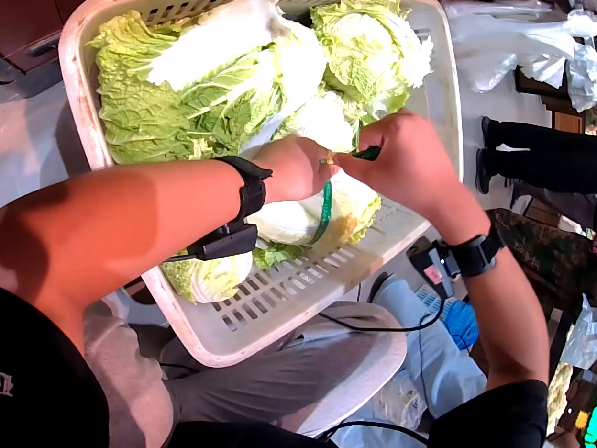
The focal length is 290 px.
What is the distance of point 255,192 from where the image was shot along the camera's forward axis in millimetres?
252

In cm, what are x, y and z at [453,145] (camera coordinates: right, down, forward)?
(33.0, -16.2, 54.3)

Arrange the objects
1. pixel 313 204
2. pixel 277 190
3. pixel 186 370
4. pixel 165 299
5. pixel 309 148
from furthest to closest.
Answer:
pixel 186 370, pixel 313 204, pixel 309 148, pixel 277 190, pixel 165 299

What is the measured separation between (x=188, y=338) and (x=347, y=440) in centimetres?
70.7

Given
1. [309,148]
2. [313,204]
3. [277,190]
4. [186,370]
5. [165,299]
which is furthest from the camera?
[186,370]

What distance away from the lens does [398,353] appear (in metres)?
0.427

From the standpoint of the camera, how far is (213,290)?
1.174 feet

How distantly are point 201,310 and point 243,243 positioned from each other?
175 millimetres

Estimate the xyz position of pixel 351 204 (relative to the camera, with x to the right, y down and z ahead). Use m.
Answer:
(0.075, -0.027, 0.416)

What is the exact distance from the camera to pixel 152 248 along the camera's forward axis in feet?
0.537

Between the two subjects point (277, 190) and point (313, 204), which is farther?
point (313, 204)

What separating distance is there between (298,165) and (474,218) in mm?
197

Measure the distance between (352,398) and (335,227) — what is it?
27.5cm

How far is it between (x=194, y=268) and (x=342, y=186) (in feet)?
0.744

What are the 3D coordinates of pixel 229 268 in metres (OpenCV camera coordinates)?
(-0.086, 0.056, 0.361)

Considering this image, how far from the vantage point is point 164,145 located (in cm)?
21.8

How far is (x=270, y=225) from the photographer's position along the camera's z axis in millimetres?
395

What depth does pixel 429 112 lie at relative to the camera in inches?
21.87

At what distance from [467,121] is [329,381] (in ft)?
4.914

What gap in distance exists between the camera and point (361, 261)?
43.6 cm

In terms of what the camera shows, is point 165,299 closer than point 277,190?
Yes

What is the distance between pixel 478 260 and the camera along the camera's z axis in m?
0.239
